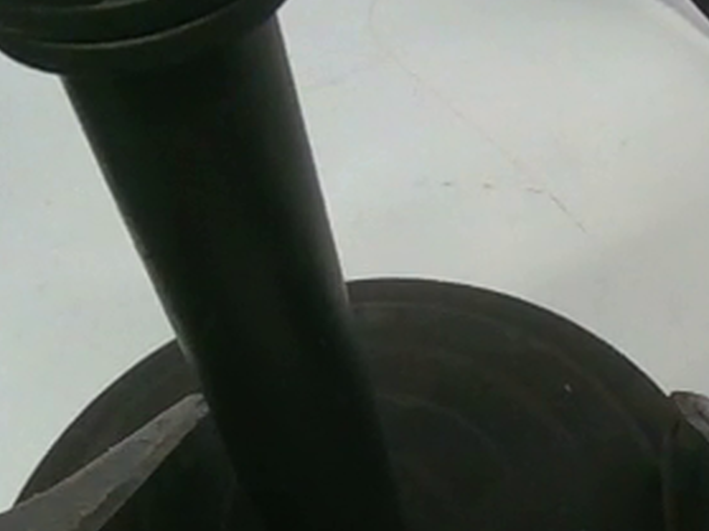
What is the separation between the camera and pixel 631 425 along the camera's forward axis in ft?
0.484

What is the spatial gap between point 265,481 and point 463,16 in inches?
16.02

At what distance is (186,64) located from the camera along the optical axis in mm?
79

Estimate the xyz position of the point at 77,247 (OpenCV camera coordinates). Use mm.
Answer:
(-95, -6, 390)

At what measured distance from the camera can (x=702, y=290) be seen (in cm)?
39.9

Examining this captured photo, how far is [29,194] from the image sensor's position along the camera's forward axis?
1.325ft

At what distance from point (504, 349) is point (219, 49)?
0.284ft

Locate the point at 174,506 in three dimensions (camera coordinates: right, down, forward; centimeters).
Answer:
(-1.9, 2.6, 11.7)

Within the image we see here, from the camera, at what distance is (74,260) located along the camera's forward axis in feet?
1.265

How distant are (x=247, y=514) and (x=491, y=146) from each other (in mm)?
320

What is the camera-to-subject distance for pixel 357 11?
1.604 ft

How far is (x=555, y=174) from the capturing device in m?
0.432

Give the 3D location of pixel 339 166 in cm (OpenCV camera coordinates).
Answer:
(-0.5, -3.8, 42.5)

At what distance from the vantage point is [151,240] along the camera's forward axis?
0.093 metres

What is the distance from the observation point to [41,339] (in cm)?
36.4

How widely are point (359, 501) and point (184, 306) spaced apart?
0.111 feet
